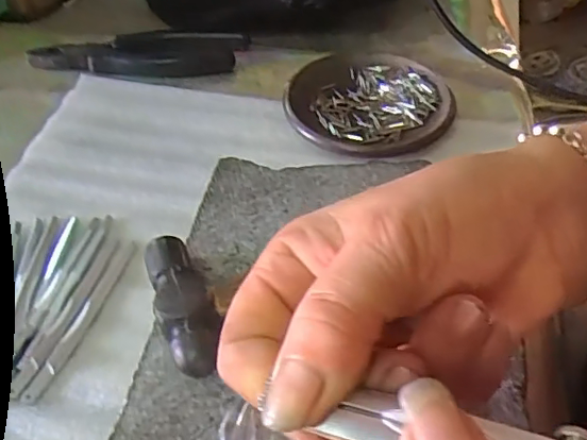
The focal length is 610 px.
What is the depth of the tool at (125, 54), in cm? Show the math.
Edge pixels: (27, 51), (246, 50)
True size across the line of sight ≈ 17.3 cm
Apparent size = √((246 - 27)² + (51 - 50)²) = 219 px
Depth = focal length × true size / apparent size = 610 × 17.3 / 219 = 48.2 cm
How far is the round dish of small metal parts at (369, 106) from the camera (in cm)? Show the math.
Edge pixels: (282, 106), (457, 106)
True size across the line of sight ≈ 12.2 cm
Apparent size = 457 - 282 = 175 px
Depth = focal length × true size / apparent size = 610 × 12.2 / 175 = 42.5 cm
